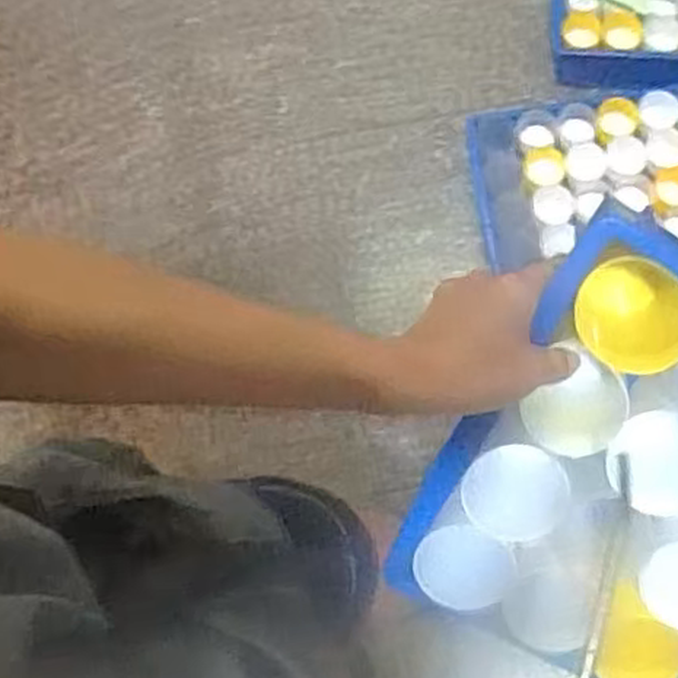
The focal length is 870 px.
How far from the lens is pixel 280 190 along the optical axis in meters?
1.453

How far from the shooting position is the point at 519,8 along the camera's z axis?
1461 millimetres

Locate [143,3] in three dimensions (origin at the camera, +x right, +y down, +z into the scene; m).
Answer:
(-0.298, -0.539, 1.577)

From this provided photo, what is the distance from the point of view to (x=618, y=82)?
4.477 ft

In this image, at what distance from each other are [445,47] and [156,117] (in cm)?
47.7

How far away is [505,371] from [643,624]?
0.690 feet

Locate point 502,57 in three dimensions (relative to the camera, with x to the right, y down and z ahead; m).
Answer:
(0.274, -0.458, 1.450)

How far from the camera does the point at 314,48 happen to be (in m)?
1.519

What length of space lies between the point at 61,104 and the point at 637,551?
4.284ft

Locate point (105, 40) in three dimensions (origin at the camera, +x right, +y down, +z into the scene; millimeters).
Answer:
(-356, -475, 1571)

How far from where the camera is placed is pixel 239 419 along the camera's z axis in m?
1.325

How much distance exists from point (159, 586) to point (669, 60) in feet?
3.931

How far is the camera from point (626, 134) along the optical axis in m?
1.276

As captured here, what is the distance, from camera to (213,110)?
4.937ft

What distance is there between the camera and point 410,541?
1.779 ft

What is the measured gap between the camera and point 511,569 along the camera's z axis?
1.719 feet

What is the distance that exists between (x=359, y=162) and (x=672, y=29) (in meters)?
0.530

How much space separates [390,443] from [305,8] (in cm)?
74.6
